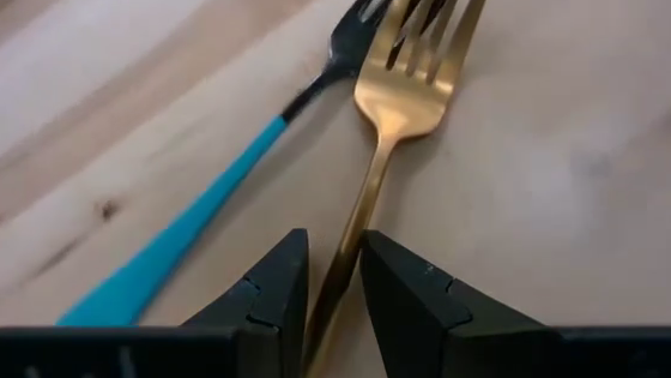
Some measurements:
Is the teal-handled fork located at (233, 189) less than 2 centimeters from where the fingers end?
No
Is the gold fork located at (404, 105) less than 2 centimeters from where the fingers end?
No
